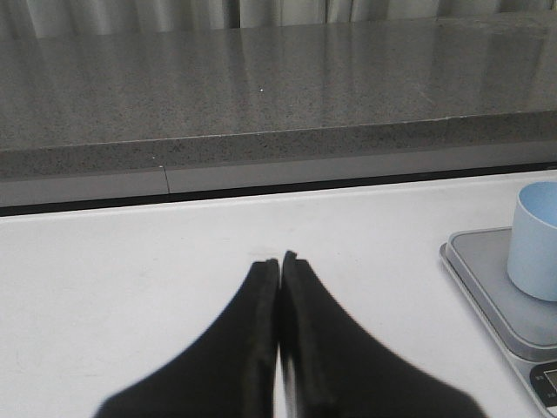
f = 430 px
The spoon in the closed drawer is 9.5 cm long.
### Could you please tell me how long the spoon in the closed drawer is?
9.5 cm

### I want to know how far the speckled grey stone-like ledge at pixel (262, 97) is from the camera. Tell me briefly.
It's 64.8 cm away.

### Next: depth of the spot at pixel (311, 82) minus depth of the spot at pixel (190, 156). Tell me briefly.
Close to 14.9 cm.

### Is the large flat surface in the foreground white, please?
Yes, it is

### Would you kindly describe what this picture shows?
A white surface with a light blue cup on a grey scale-like device at the right, a dark pointed gripper-like shape at the bottom, and a speckled grey ledge behind.

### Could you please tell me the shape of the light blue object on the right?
Roughly cylindrical

### how far apart the speckled grey stone-like ledge at pixel (262, 97) and the spot at pixel (329, 383)
Tell me briefly.
Around 60.9 cm, point to point.

### Guess how far the spot at pixel (329, 383) is from the lens. Tell me briefly.
Roughly 6.3 cm from the viewpoint.

